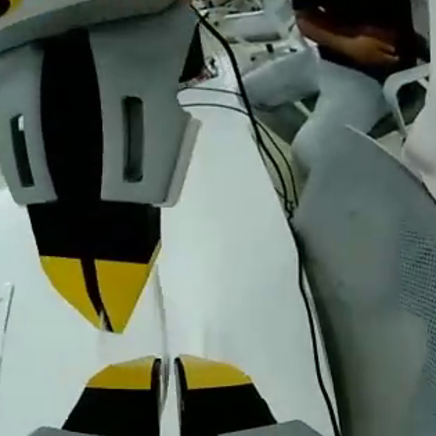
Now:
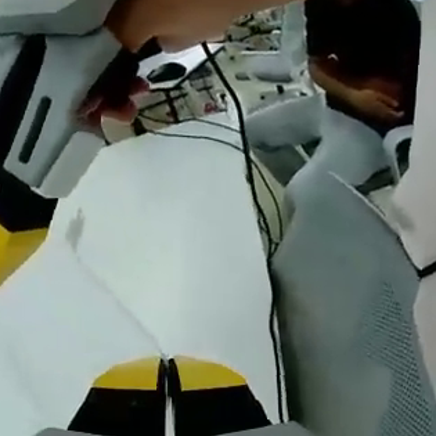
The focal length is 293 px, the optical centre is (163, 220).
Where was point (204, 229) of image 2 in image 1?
[218, 196]
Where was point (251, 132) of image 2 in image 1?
[250, 93]
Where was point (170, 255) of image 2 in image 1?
[189, 228]
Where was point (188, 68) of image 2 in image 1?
hidden
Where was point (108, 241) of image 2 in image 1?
hidden
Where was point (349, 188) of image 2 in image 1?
[368, 139]
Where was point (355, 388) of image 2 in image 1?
[394, 341]
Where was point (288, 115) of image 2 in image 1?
[283, 72]
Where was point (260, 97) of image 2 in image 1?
[251, 58]
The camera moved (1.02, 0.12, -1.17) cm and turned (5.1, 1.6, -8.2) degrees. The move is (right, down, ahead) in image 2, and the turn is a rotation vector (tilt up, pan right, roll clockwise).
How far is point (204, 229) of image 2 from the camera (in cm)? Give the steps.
In image 1: (218, 196)
Lens distortion: small
With the camera's turn undone = (218, 196) rotated by (-5.1, -1.6, 8.2) degrees = (210, 230)
Disparity in x = 210 - 204 = 6 px, too small to triangulate
Estimated depth ~ 48.7 cm
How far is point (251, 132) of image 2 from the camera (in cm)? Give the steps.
In image 1: (250, 93)
Lens distortion: too large to triangulate
Estimated depth ~ 102.5 cm
